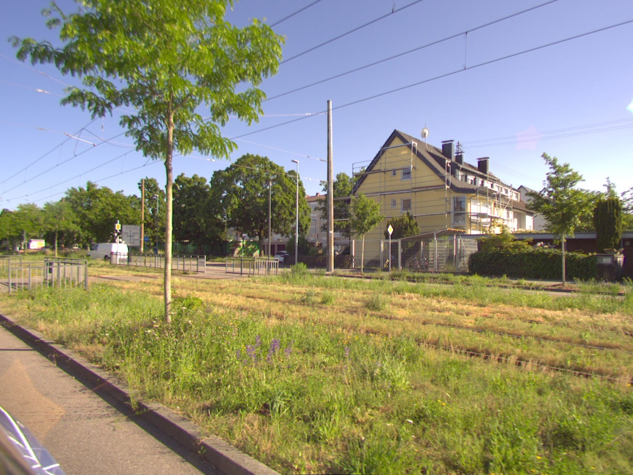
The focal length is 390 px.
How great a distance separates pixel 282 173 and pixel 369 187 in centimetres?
1454

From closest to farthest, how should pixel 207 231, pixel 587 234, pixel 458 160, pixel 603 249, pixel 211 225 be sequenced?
pixel 603 249 → pixel 587 234 → pixel 458 160 → pixel 207 231 → pixel 211 225

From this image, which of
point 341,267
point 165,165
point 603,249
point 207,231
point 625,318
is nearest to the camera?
point 165,165

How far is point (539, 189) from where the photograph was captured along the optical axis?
16.5m

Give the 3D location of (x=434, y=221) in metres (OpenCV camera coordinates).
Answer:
(9.73, -1.24, 32.18)

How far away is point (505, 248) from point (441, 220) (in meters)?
9.06

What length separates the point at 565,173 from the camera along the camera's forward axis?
1615 cm

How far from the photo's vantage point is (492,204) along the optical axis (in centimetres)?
3414

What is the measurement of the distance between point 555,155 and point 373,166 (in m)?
20.9

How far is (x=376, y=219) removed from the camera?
23.1 metres

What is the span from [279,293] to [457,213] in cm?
2405

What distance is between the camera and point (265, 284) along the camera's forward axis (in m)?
14.7

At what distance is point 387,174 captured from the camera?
35.5m

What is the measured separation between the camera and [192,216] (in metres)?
49.1

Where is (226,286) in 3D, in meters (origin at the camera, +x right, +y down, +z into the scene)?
(-3.07, 1.62, 13.59)

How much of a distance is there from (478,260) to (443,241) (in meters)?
5.33

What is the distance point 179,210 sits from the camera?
50.3 metres

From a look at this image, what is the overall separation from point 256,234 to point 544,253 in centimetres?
3592

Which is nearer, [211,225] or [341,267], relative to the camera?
[341,267]

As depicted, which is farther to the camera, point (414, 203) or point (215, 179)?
point (215, 179)

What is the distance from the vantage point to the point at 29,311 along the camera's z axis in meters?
7.73

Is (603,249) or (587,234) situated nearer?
(603,249)

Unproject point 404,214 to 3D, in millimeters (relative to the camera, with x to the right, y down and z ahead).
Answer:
(6794, -1713, 30155)
